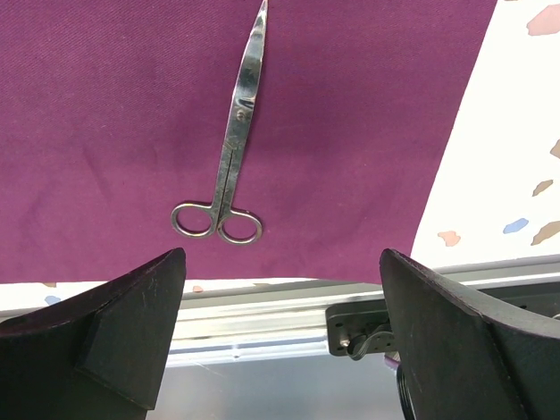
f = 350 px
The distance between the lens and point (543,321) is 7.2 centimeters.
The z-distance from the camera to point (246,146) is 17.5 centimeters.
Point (372,162) appears at a camera distance of 18.3 centimeters.
The estimated depth of point (287,54) from the camera is 14.6 centimeters.
Of the two, point (20,71) and point (237,256), the farther is point (237,256).
The vector from point (237,256) to point (543,321) has a length of 17.9 centimeters.
The estimated depth of point (181,287) from the camera is 14.3 centimeters.
